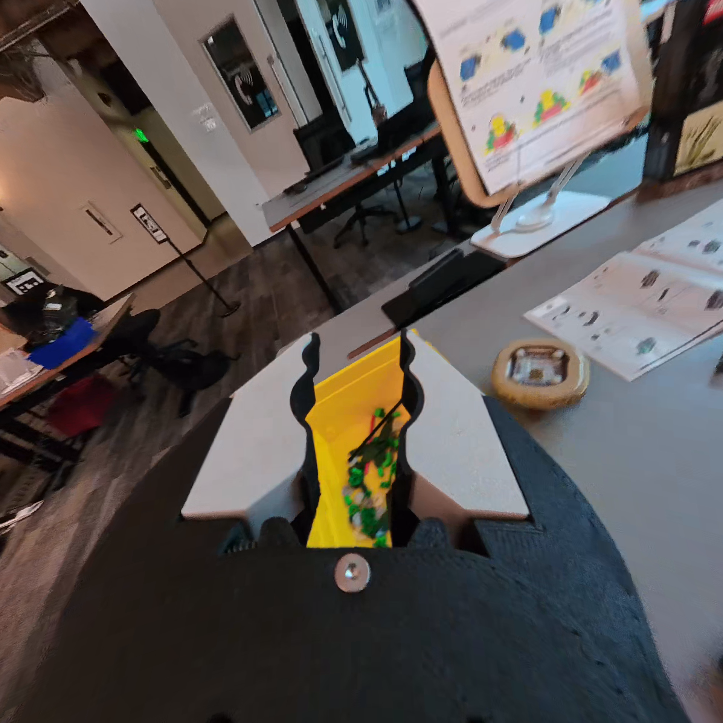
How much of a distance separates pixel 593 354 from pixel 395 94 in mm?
4855

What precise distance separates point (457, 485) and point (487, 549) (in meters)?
0.013

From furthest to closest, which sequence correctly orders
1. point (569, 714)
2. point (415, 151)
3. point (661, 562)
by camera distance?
point (415, 151) → point (661, 562) → point (569, 714)

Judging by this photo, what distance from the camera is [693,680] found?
20.5 centimetres

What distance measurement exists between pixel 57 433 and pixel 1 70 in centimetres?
508.2

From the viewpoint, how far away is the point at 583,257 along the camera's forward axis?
521mm

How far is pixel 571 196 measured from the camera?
0.657m

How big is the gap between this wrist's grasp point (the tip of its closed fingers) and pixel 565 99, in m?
0.615

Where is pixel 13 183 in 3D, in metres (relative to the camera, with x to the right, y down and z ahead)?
(-5.554, -2.842, 4.845)

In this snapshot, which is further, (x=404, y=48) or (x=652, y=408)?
(x=404, y=48)

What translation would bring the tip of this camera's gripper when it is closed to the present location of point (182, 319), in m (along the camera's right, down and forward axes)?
(-2.144, -0.492, 3.472)

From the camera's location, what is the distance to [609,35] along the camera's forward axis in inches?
18.24

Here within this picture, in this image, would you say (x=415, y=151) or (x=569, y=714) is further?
(x=415, y=151)

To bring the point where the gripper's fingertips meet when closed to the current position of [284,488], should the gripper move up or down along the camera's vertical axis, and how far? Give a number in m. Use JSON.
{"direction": "down", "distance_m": 0.043}

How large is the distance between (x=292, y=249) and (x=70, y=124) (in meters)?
4.265

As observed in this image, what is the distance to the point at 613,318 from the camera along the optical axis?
41.7cm

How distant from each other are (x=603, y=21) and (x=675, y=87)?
14.6 centimetres

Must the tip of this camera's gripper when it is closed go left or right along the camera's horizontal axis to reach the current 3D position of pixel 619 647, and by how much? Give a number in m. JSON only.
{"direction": "right", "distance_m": 0.039}

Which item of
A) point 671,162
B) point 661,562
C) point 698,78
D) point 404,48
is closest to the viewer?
point 661,562

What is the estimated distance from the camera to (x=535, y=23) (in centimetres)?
44.8

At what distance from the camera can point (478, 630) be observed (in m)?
0.044

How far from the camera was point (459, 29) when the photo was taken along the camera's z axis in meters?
0.441

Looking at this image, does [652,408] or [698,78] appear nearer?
[652,408]

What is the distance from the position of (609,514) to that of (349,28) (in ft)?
16.010

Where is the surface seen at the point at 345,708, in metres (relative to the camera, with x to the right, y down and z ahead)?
(-0.002, 0.043, 0.038)

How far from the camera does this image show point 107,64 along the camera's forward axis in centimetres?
449.7

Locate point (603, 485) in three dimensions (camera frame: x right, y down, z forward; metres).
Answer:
(0.237, 0.121, 0.297)
